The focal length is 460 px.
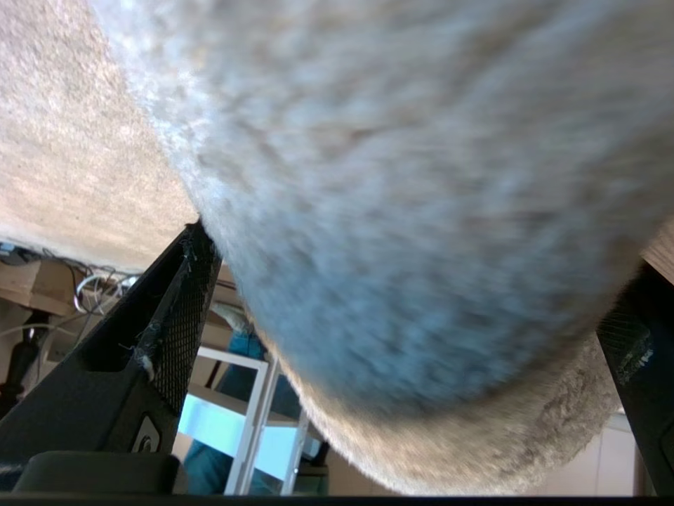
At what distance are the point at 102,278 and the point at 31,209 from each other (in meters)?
0.74

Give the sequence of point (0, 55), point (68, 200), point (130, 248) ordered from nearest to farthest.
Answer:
point (0, 55) < point (68, 200) < point (130, 248)

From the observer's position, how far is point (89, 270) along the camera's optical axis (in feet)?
4.38

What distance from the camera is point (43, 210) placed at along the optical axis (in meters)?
0.65

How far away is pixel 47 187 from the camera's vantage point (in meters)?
0.50

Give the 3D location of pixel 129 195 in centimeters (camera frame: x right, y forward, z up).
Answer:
(-19.3, 44.2, 5.4)

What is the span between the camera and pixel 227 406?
1227 mm

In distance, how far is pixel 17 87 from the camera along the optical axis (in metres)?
0.27

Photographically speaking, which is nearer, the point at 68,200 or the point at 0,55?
the point at 0,55

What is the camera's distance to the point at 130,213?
0.52 metres

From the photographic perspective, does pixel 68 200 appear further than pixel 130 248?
No

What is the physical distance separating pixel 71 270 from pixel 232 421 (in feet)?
2.16

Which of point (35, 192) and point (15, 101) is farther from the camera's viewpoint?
point (35, 192)

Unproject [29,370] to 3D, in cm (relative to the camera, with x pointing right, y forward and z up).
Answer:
(-105.9, 163.4, -40.7)

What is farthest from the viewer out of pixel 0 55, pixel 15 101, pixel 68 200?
pixel 68 200

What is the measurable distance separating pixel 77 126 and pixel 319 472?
5.368 feet

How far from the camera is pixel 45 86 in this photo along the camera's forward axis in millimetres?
256

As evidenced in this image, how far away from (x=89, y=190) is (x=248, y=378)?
120.2 cm

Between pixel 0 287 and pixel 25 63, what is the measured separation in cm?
132.5

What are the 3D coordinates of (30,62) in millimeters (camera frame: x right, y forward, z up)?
(-151, 235, 94)

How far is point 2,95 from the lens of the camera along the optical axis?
283 millimetres

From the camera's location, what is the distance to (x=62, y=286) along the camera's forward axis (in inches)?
55.06

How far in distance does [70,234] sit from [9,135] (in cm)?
52.0
